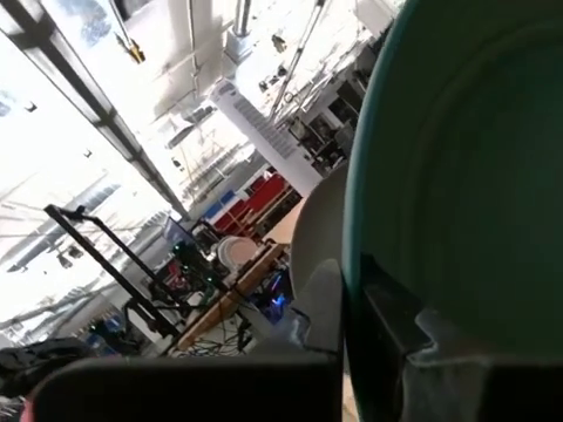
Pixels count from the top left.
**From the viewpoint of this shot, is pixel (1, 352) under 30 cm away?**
no

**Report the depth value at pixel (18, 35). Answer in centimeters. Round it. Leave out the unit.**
183

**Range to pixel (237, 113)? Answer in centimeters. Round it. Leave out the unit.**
216

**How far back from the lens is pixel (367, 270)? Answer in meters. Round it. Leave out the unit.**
0.09

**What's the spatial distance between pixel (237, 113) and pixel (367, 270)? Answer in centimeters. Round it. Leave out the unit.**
215

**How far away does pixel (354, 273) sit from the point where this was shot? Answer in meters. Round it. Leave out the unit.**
0.09

